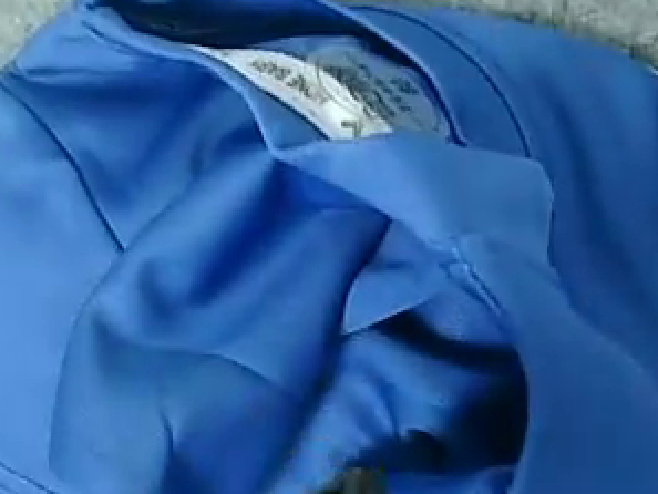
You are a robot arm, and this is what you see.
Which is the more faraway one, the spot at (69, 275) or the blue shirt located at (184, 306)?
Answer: The farther one is the spot at (69, 275).
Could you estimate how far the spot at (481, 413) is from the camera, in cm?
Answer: 20.0 centimeters, roughly.
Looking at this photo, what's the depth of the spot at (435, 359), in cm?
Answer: The spot at (435, 359) sits about 20.5 centimeters away.
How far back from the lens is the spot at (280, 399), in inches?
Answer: 8.2 inches from the camera.
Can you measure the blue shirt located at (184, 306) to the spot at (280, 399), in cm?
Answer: 2.8 centimeters
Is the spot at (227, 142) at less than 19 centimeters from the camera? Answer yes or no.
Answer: no
